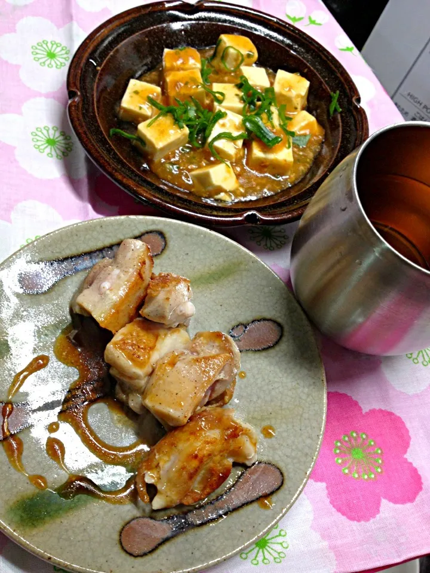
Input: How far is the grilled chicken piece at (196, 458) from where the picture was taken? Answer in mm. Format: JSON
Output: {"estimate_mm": 446}
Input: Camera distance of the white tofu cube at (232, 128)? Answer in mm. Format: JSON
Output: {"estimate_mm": 600}
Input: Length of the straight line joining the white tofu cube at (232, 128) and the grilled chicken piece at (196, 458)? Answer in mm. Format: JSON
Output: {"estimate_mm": 271}
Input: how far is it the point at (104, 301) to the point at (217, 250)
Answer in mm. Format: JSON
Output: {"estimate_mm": 87}
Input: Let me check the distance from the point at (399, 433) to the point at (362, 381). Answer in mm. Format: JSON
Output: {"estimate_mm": 41}
